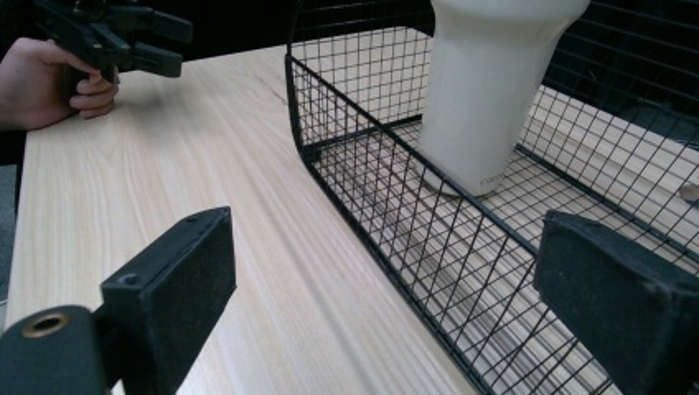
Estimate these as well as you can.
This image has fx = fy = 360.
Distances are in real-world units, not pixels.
Give an estimate of the distance between the spot at (539, 55) and the spot at (129, 254). Roughly is fine. Answer in a sentence.
Going straight from the spot at (539, 55) to the spot at (129, 254) covers 31 centimetres.
Please tell me whether the spot at (38, 152) or the spot at (452, 88) is farther from the camera. Answer in a sentence.
Of the spot at (38, 152) and the spot at (452, 88), the more distant from the viewpoint is the spot at (38, 152).
camera to the spot at (539, 55) distance pls
Roughly is fine. Answer in a sentence.
By my estimate, the spot at (539, 55) is 22 centimetres from the camera.
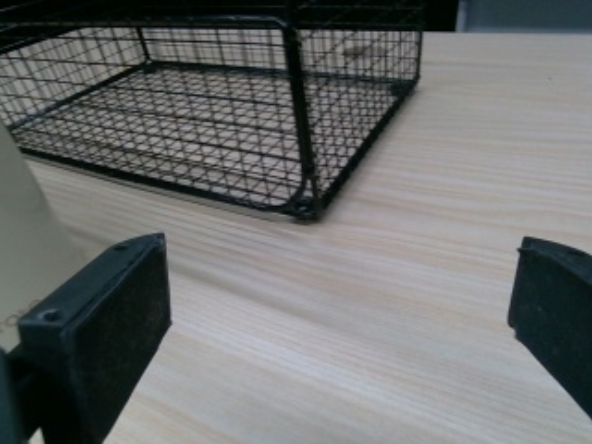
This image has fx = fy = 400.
Give an estimate of the distance between the spot at (276, 176) and the spot at (498, 165). Roughly is fine. Answer in a sentence.
Going straight from the spot at (276, 176) to the spot at (498, 165) covers 14 centimetres.
Please tell me whether the spot at (256, 165) or the spot at (211, 261) is farther from the camera. Answer in a sentence.
Of the spot at (256, 165) and the spot at (211, 261), the more distant from the viewpoint is the spot at (256, 165).
camera to the spot at (365, 335) distance pls
Roughly is fine. Answer in a sentence.
By my estimate, the spot at (365, 335) is 16 centimetres from the camera.
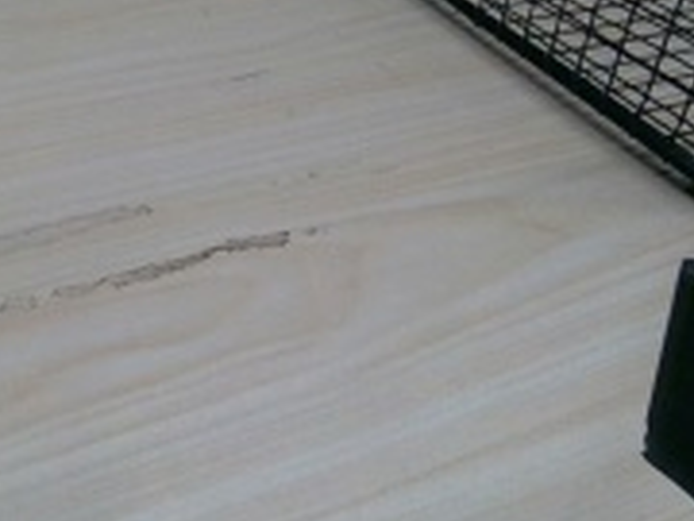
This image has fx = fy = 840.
Give an estimate of the distance between the spot at (267, 32) and the spot at (136, 160). Roughly is fine. Answer in a sentence.
Going straight from the spot at (267, 32) to the spot at (136, 160) covers 10 centimetres.
Please tell me whether the spot at (560, 430) or the spot at (267, 32) is farther from the camera. Answer in a sentence.
Of the spot at (560, 430) and the spot at (267, 32), the more distant from the viewpoint is the spot at (267, 32).
camera to the spot at (152, 241) distance pls
Roughly is fine. Answer in a sentence.
By my estimate, the spot at (152, 241) is 22 centimetres from the camera.
